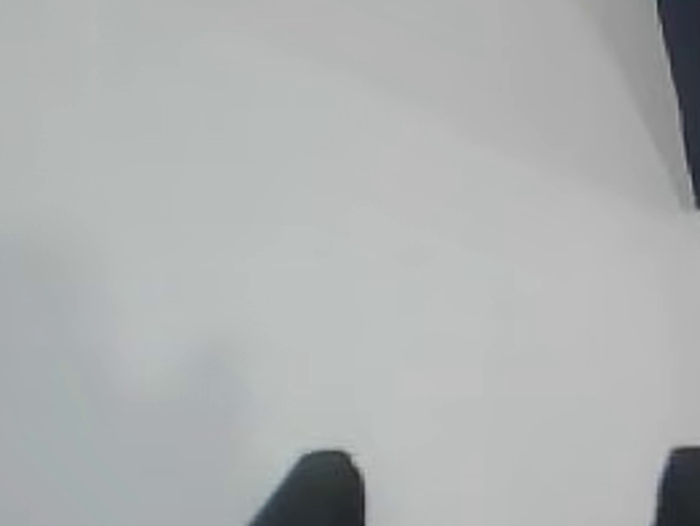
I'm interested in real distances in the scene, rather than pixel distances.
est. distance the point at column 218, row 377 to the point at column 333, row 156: 9cm
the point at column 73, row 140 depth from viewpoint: 49cm
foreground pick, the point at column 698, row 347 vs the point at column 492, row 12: the point at column 698, row 347
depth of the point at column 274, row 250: 46cm
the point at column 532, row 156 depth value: 46cm
